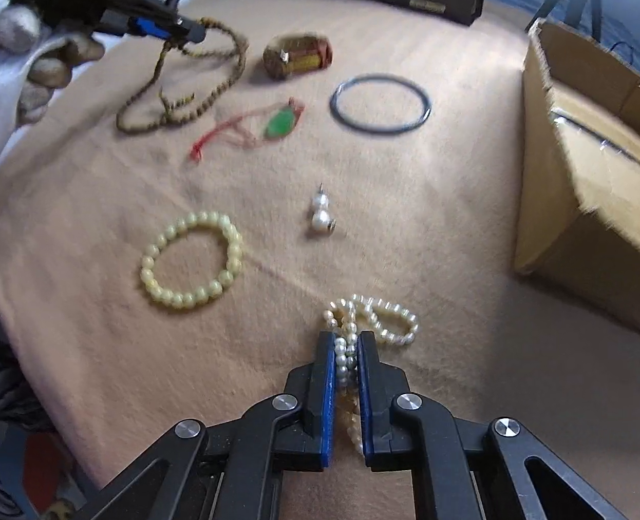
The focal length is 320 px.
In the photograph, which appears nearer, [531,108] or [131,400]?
[131,400]

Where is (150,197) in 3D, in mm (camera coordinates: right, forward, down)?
(-114, 187, -41)

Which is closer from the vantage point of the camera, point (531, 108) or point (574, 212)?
point (574, 212)

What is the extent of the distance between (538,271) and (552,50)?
0.252 m

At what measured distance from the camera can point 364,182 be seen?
0.565 feet

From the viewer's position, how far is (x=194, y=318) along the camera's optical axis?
148 millimetres

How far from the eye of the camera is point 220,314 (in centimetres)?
14.7

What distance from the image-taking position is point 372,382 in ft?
0.276

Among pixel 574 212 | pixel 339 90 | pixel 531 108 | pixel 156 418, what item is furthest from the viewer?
pixel 339 90

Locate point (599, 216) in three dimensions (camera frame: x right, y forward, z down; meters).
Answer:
(0.095, 0.076, -0.015)

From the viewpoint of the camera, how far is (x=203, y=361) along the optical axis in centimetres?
13.8

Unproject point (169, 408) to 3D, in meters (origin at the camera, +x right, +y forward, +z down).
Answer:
(-0.074, 0.129, 0.071)

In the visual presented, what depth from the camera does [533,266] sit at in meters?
0.122

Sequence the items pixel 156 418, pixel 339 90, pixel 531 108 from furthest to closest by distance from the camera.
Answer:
pixel 339 90 → pixel 531 108 → pixel 156 418

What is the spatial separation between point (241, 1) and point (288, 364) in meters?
0.504

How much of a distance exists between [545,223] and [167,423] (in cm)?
19.6

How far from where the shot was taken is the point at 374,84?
0.215 meters

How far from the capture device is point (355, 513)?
102mm

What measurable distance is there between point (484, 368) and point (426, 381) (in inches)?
1.11

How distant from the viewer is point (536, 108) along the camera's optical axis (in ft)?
0.463

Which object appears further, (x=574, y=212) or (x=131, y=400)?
(x=131, y=400)

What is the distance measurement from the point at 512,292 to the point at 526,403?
5.6 centimetres

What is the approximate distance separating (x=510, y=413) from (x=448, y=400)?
3.3 centimetres
